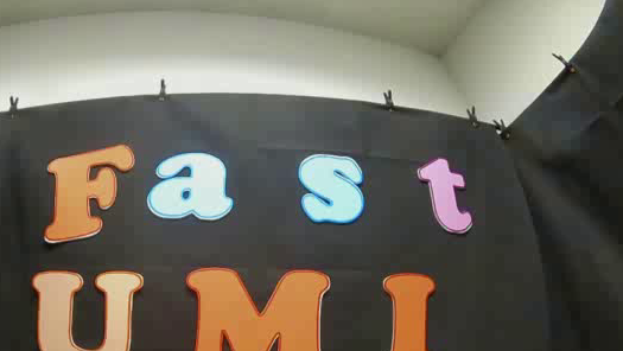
Question: How far is the point at column 344, row 308 from where the picture was taken? Use inches. Round it. Reply in plain English.
Answer: Roughly 33 inches.

Question: How far is the point at column 288, row 234 from where the picture was taken? Use inches. Round it. Reply in plain English.
Answer: Roughly 36 inches.

Question: How far is the point at column 331, row 134 from where the picture was taken? Use inches. Round it. Reply in plain English.
Answer: Roughly 47 inches.

Question: How far is the point at column 192, row 251 from where the picture was taken? Use inches. Round it. Reply in plain English.
Answer: Roughly 33 inches.

Question: How far is the point at column 159, row 128 from where the picture was taken? Use inches. Round it. Reply in plain English.
Answer: Roughly 42 inches.

Question: How far is the point at column 68, row 50 from where the picture was taken? Use inches. Round it. Reply in plain English.
Answer: Roughly 73 inches.

Question: What's the camera's distance to the point at column 10, row 257? Use inches. Round it. Reply in plain English.
Answer: The depth is 28 inches.

Question: If you measured straight from the point at column 68, row 50 to the point at column 344, row 308 with a ruler, what would you get? Use inches. Round it. Reply in plain English.
Answer: 83 inches or so.

